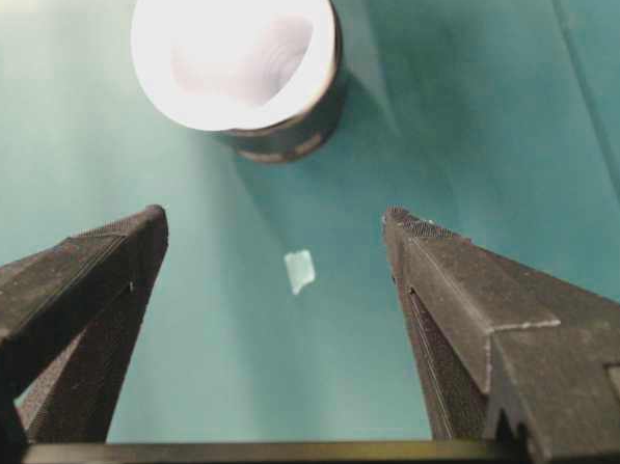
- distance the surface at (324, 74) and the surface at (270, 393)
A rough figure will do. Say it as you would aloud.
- one hundred forty-nine millimetres
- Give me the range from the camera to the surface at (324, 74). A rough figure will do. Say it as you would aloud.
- two hundred sixty-six millimetres
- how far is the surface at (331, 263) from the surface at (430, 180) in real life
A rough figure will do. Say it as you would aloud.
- sixty-one millimetres
